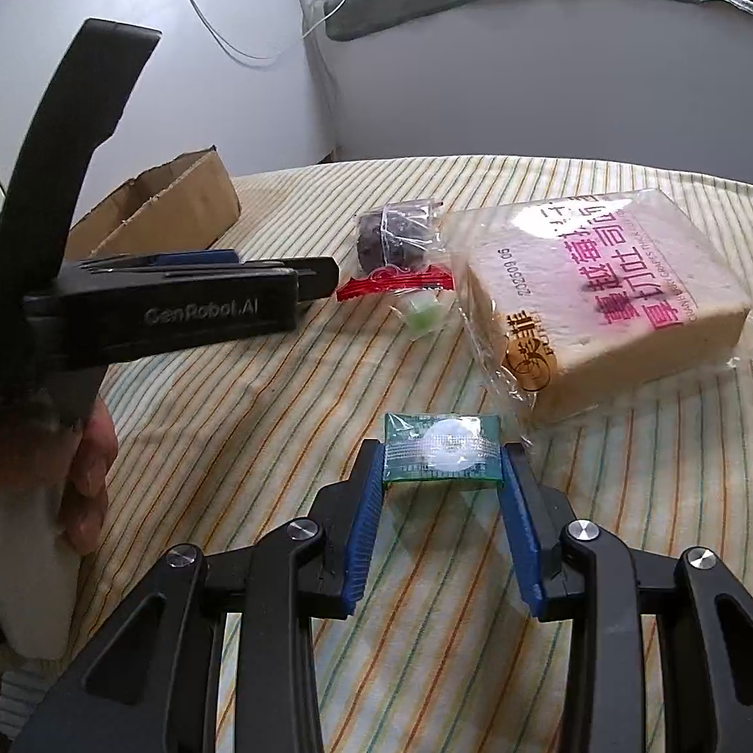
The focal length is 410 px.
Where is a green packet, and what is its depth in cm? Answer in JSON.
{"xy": [422, 445], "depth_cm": 10.8}
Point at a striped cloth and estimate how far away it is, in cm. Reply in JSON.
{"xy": [707, 463], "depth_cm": 11.0}
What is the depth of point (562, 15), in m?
0.447
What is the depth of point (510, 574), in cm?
10.2
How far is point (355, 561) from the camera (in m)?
0.071
